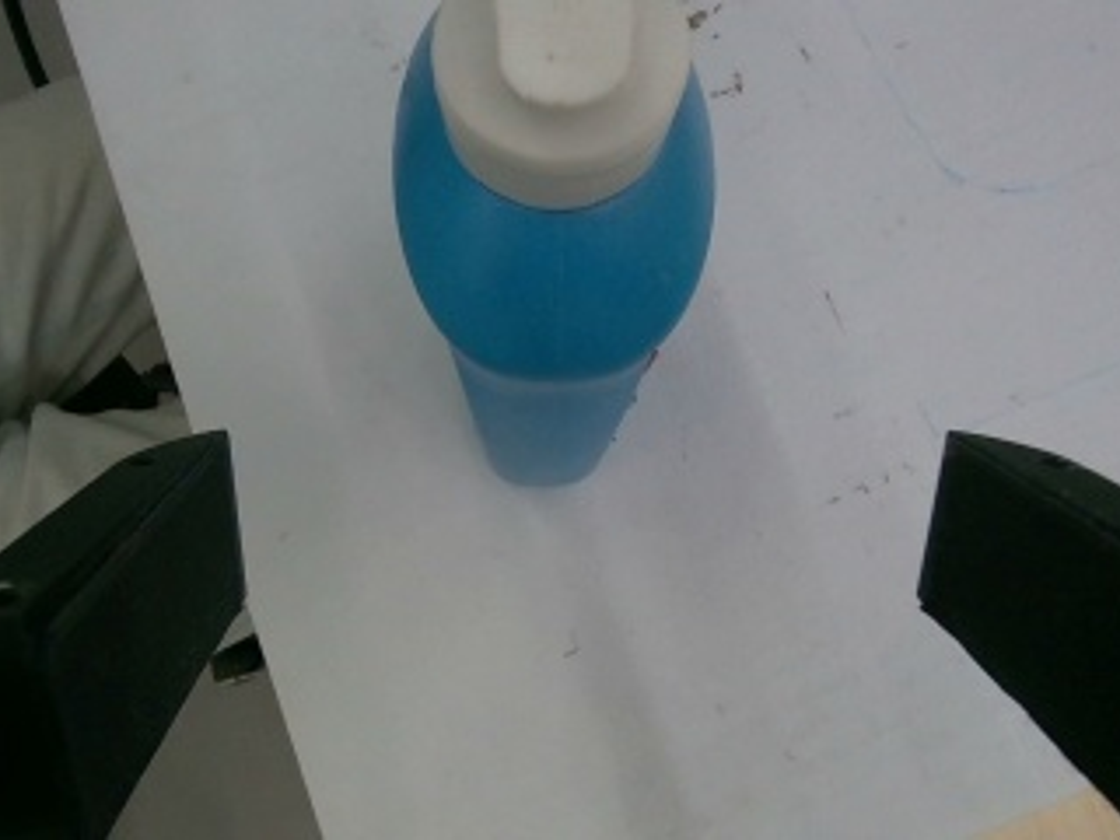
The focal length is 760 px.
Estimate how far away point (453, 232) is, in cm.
11.4
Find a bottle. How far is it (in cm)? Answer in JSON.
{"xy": [554, 190], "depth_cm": 10.0}
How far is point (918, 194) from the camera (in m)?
0.292
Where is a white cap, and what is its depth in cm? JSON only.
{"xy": [558, 71], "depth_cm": 8.4}
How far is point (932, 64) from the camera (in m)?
0.302
